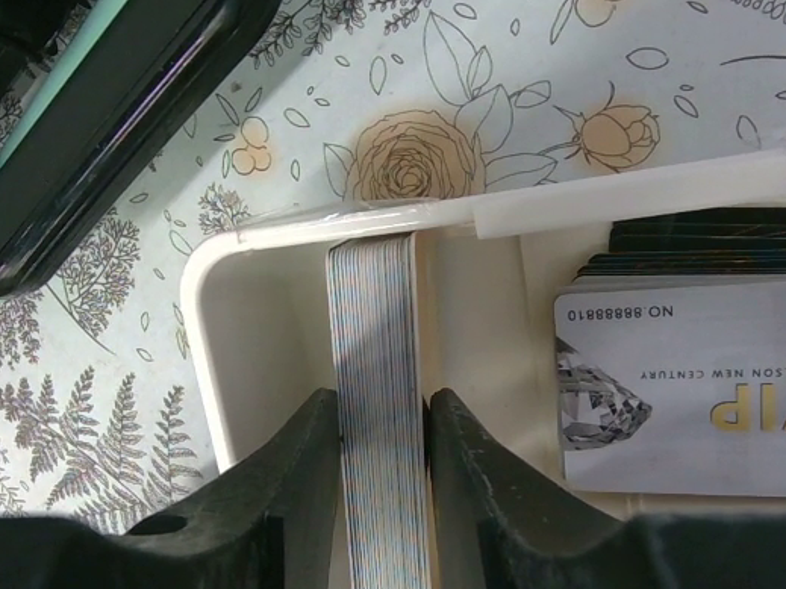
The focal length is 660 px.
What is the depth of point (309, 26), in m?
0.186
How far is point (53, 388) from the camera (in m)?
0.245
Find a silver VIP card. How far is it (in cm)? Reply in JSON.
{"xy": [767, 388], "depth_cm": 15.5}
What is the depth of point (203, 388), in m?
0.151
